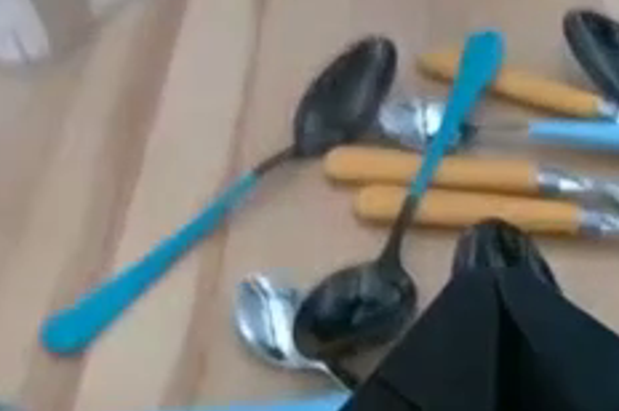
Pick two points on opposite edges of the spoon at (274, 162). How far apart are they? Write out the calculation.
Actual span ≈ 19.4 cm
Edges: (65, 353), (395, 53)
Span in pixels = √((395 - 65)² + (353 - 53)²) = 446 px
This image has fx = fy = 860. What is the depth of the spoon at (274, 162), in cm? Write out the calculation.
Distance from the camera = focal length × actual span / span in pixels = 860 × 19.4 / 446 = 37.4 cm
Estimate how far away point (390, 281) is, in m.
0.327
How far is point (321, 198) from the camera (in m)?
0.382
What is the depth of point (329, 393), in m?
0.312
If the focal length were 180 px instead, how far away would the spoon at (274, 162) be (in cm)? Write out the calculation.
Distance from the camera = focal length × actual span / span in pixels = 180 × 19.4 / 446 = 7.8 cm
